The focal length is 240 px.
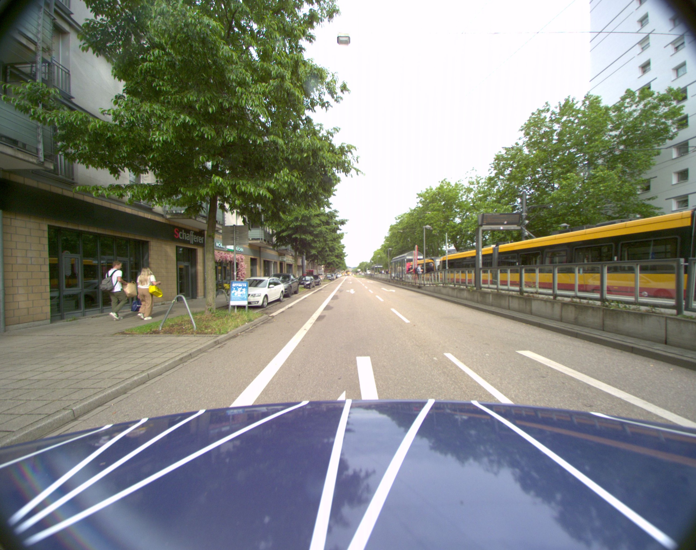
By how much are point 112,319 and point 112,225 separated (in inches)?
148

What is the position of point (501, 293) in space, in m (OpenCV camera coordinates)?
(5.39, 0.55, 8.65)

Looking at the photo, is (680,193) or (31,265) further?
(680,193)

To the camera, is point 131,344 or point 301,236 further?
point 301,236

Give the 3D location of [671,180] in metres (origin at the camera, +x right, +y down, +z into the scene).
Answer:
(34.45, -10.40, 26.10)

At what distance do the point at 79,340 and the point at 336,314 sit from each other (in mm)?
7426

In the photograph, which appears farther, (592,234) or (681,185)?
(681,185)

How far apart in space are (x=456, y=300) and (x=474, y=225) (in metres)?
24.8

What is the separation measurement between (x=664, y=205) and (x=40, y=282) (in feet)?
158

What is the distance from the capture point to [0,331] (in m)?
6.18

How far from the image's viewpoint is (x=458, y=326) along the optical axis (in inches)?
286

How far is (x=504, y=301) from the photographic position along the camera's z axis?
8314 mm

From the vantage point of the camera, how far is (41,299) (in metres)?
7.11

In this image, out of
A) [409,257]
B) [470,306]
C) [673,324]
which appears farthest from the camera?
[409,257]

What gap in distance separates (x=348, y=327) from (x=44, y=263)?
9.14 metres

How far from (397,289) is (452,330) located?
15564mm

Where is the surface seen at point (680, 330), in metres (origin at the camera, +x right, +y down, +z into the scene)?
(5.26, 0.84, 3.89)

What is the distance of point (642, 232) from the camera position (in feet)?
30.5

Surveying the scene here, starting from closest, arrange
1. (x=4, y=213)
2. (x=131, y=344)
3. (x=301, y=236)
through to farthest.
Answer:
(x=131, y=344), (x=4, y=213), (x=301, y=236)

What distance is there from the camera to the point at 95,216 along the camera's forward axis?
846 centimetres

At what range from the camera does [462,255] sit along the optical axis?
24.5 metres

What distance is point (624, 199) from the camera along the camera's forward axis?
983 inches

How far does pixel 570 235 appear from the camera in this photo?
12401mm
